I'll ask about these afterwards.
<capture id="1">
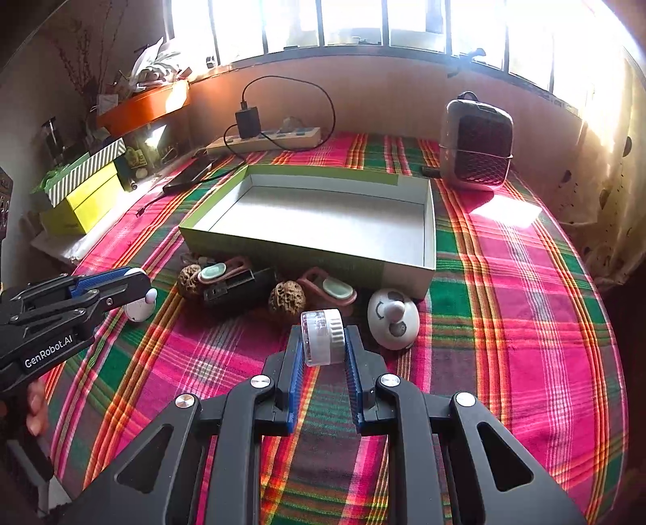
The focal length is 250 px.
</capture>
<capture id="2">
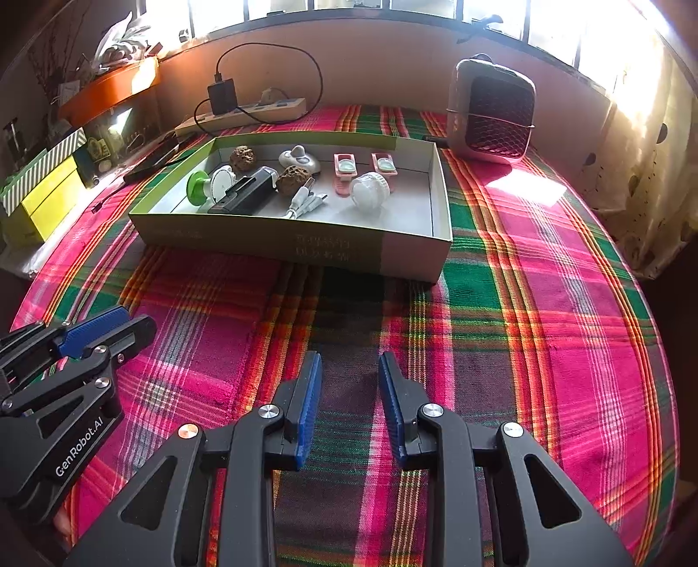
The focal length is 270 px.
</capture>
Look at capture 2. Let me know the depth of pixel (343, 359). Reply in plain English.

Somewhere near 5 inches.

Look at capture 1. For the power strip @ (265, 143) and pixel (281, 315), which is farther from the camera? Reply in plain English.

My answer is the power strip @ (265, 143).

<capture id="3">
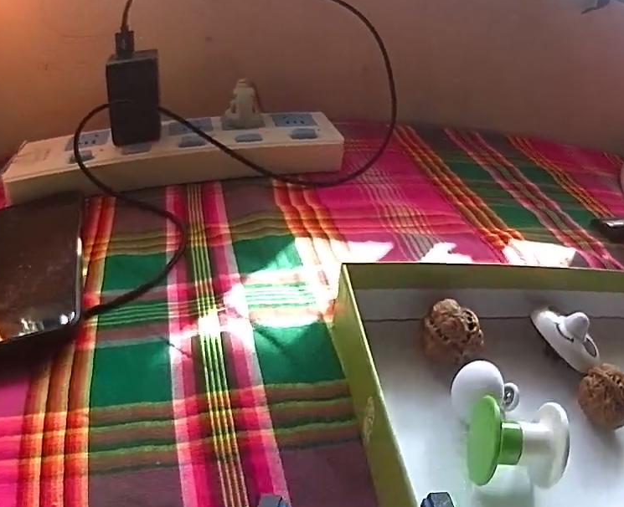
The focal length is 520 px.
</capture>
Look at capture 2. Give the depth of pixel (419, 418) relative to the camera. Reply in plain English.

Its depth is about 3 inches.

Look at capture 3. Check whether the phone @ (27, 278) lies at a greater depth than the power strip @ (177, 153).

no

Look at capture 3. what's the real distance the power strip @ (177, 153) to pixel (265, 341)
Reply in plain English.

Estimated: 7 inches.

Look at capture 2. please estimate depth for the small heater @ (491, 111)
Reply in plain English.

9 inches.

